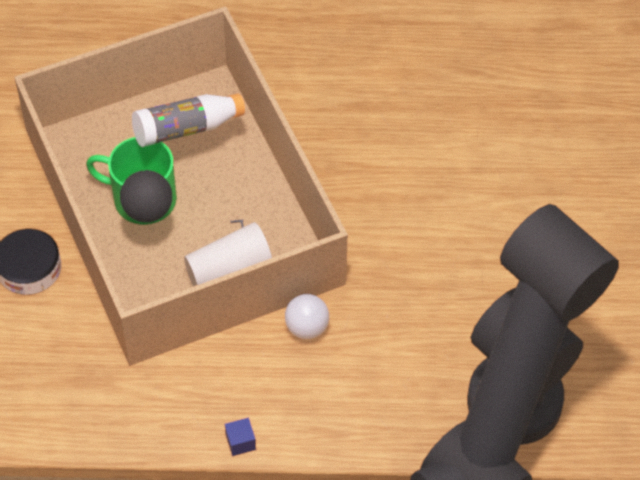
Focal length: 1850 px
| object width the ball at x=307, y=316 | 0.06 m |
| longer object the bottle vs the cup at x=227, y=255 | The bottle |
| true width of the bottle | 0.05 m |
